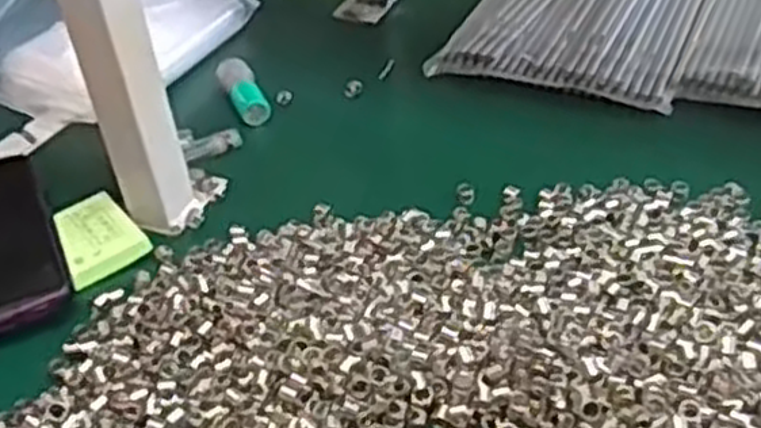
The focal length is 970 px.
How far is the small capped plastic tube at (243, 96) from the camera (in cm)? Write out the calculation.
Opposite edges: (226, 58), (261, 125)
Real size ≈ 5.4 cm
Size in the image = √((261 − 226)² + (125 − 58)²) = 76 px
Distance from the camera = focal length × real size ÷ size in the image = 970 × 5.4 ÷ 76 = 68.9 cm
